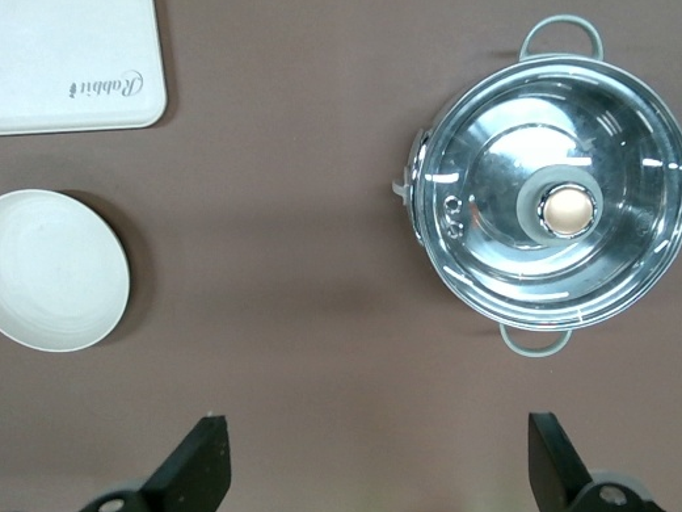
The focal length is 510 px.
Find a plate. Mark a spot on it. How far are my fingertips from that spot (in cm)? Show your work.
Where the fingertips would meet: pixel (378, 423), depth ≈ 16.4 cm
Plate: pixel (58, 261), depth ≈ 60.8 cm
Ahead = object depth - fingertip depth = 60.8 - 16.4 = 44.4 cm
Right of the fingertips ≈ -41.7 cm
Down from the fingertips ≈ -3.1 cm
Straight-line distance = sqrt(ahead^2 + right^2 + down^2) = sqrt(44.4^2 + (-41.7)^2 + (-3.1)^2) = 61.0 cm
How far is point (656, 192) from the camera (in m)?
0.464
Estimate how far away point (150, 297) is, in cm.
61.6
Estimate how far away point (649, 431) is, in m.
0.621
